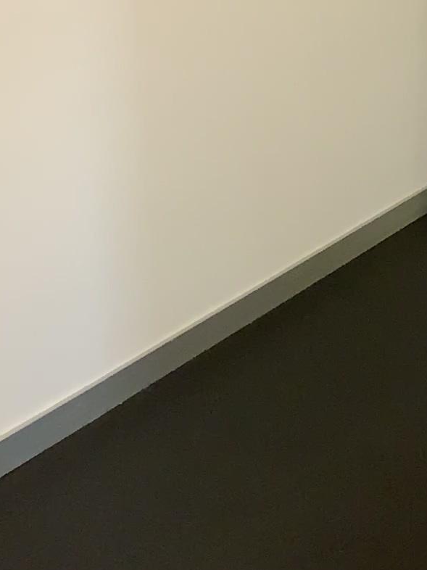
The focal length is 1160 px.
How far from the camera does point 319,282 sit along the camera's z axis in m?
2.82

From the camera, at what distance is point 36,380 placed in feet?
7.39

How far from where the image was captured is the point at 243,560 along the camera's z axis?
205 centimetres

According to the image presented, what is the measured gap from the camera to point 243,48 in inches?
93.0

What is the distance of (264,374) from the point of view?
2.52 meters

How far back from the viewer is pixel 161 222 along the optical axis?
2367 mm

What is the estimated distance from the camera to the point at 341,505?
2159 millimetres

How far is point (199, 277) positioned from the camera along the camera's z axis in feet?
8.25
